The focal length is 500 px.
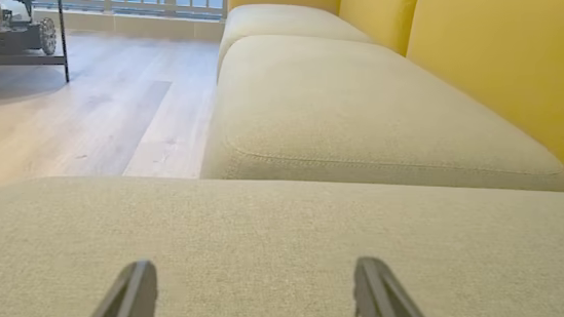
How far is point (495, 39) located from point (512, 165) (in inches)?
20.22

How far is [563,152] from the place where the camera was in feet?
2.904

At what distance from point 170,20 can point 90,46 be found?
0.794 metres

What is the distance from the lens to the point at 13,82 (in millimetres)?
2261

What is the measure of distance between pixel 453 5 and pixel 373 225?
118.2cm

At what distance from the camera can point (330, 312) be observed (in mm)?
315

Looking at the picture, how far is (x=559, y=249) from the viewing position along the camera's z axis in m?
0.421

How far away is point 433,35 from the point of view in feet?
5.141

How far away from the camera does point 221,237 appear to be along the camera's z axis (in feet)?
1.296

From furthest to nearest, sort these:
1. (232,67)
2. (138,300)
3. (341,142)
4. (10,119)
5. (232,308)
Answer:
1. (10,119)
2. (232,67)
3. (341,142)
4. (232,308)
5. (138,300)

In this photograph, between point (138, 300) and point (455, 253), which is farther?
point (455, 253)

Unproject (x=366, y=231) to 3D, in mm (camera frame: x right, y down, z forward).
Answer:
(71, 62, 423)

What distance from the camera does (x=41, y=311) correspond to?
0.299 meters

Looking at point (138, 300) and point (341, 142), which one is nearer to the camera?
point (138, 300)

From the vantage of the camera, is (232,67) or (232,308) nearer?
(232,308)

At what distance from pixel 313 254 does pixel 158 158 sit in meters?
1.279

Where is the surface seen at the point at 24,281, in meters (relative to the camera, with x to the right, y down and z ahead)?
(-0.178, 0.084, 0.328)

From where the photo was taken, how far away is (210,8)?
3931mm

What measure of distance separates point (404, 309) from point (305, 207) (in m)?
0.377

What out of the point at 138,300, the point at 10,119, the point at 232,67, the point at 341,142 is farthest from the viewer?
the point at 10,119

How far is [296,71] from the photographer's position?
1.140 meters

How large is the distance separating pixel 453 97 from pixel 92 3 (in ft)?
11.305

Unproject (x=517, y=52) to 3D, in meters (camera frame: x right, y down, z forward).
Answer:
(0.478, -0.212, 1.085)
